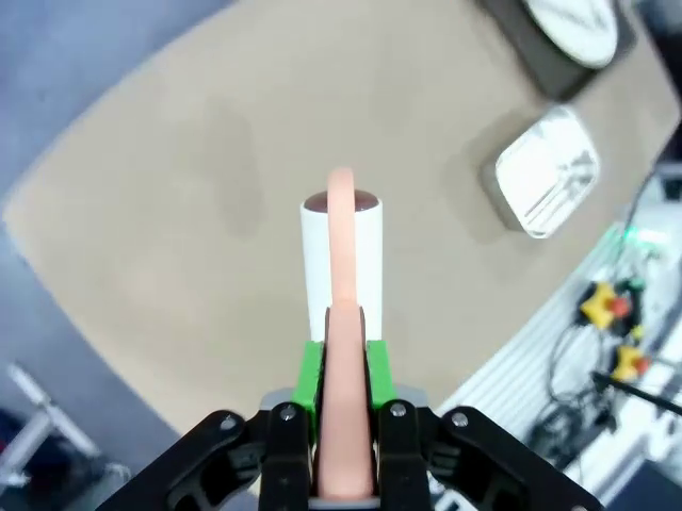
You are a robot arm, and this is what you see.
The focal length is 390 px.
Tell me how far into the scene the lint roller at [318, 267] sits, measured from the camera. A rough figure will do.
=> 8 inches.
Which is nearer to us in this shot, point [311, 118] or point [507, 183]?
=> Point [311, 118].
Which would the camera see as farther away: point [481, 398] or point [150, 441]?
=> Point [150, 441].
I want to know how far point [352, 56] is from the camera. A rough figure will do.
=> 17 inches.
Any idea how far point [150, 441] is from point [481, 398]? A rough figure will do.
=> 44 inches.
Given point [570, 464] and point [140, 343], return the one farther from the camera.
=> Point [570, 464].
